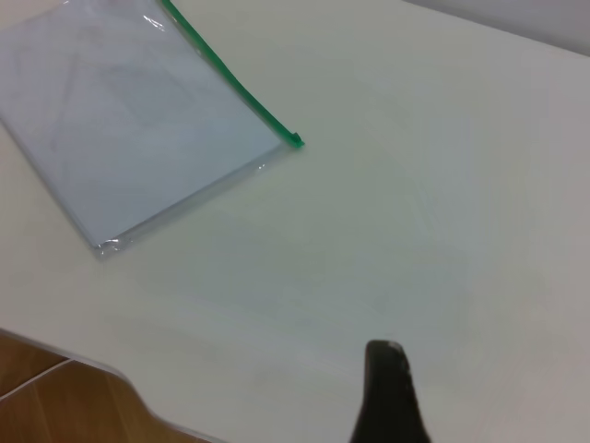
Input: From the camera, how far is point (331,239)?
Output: Roughly 54.0 cm
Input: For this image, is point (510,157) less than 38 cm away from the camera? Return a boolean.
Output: False
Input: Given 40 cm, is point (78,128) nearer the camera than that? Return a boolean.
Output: False
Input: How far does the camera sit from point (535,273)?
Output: Roughly 54.1 cm
